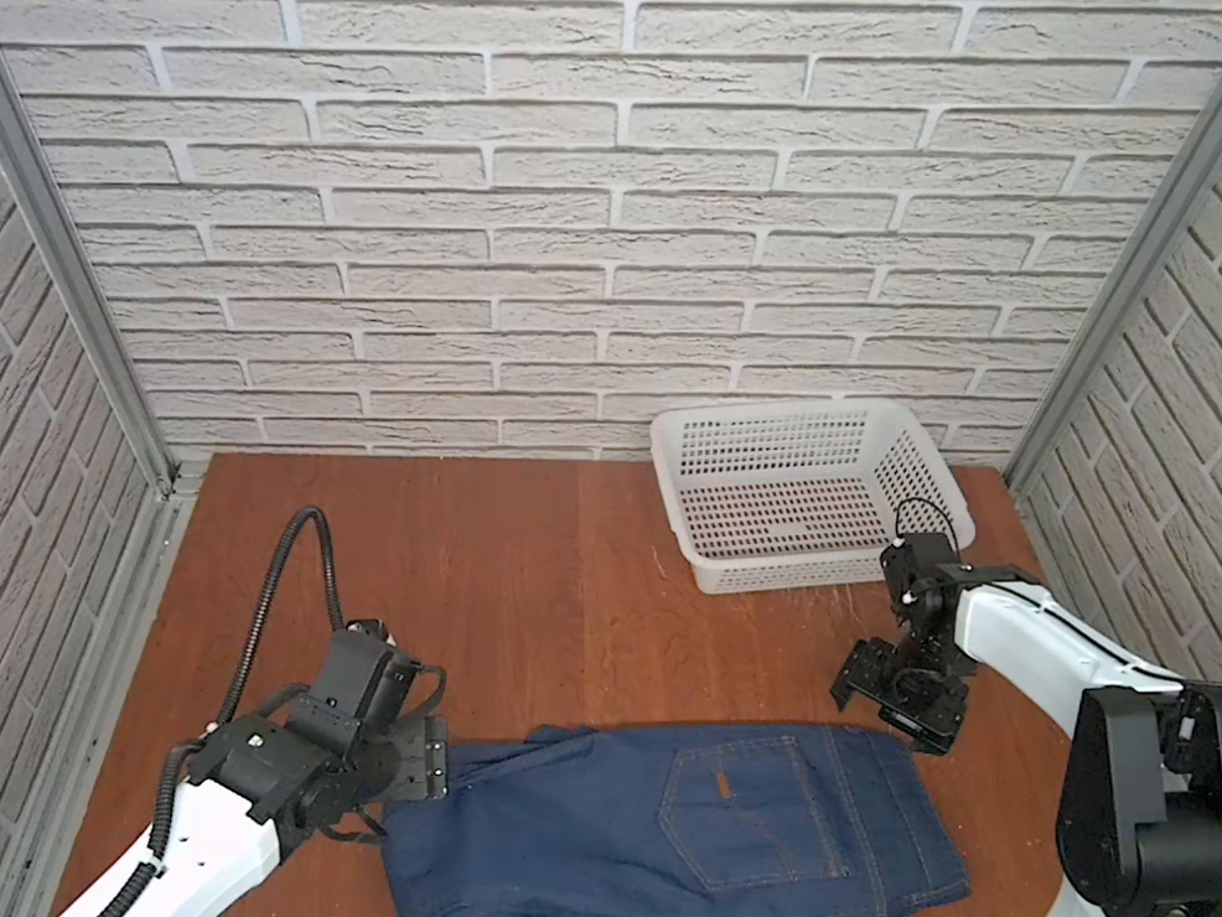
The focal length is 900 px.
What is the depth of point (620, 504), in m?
1.22
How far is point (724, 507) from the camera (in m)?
1.21
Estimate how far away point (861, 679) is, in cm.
87.7
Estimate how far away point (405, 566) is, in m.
1.14
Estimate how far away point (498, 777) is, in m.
0.89
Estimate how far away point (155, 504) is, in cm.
125.7
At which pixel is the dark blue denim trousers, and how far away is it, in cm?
(571, 846), 87.6 cm
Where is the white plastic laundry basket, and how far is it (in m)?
(757, 495), 1.224 m
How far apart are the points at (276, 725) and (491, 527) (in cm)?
64.0
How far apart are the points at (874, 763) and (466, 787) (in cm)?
42.2
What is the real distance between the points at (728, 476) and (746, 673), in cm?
31.1
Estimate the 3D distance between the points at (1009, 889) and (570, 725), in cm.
46.8
